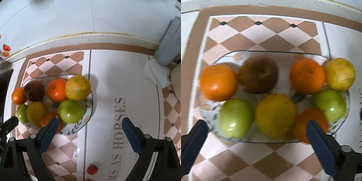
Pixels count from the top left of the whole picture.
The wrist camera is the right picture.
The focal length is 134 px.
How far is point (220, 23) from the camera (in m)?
0.29
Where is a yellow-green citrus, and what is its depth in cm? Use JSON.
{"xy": [339, 73], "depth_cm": 18.2}
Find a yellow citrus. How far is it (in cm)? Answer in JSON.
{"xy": [275, 115], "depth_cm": 17.3}
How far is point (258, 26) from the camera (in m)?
0.29
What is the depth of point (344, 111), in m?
0.18
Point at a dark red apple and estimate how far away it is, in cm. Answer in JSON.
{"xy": [258, 74], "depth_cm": 19.0}
